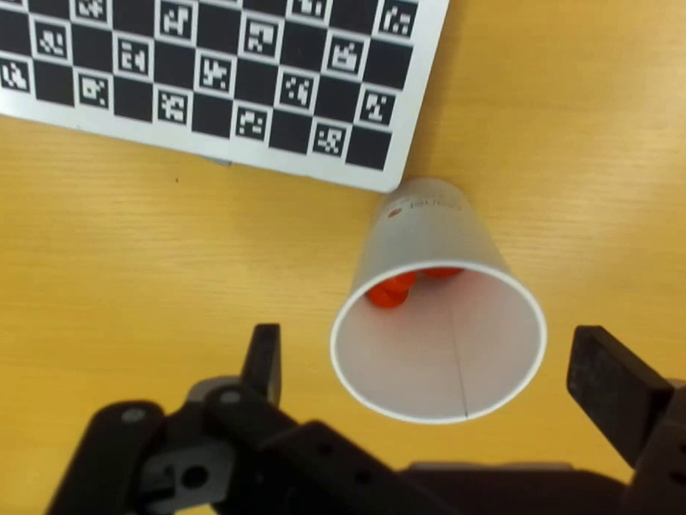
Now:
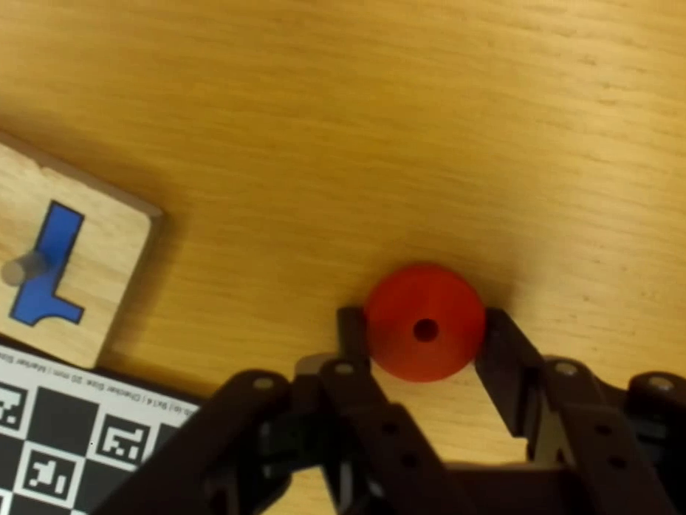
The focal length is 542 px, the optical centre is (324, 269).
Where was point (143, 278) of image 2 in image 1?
out of view
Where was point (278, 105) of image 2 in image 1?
out of view
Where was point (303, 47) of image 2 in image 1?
out of view
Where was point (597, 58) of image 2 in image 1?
out of view
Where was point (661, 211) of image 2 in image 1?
out of view
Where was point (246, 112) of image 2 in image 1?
out of view
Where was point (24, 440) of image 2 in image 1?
out of view
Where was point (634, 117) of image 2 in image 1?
out of view
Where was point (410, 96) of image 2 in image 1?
out of view
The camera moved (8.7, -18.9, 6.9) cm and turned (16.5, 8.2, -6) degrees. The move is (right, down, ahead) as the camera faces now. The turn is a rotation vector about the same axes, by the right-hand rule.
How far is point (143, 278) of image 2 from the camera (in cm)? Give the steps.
Same point in image 1: out of view, so can't triangulate
Depth by eye ≈ 16.8 cm
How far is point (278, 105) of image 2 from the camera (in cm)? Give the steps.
Same point in image 1: out of view, so can't triangulate
Depth by eye ≈ 15.2 cm
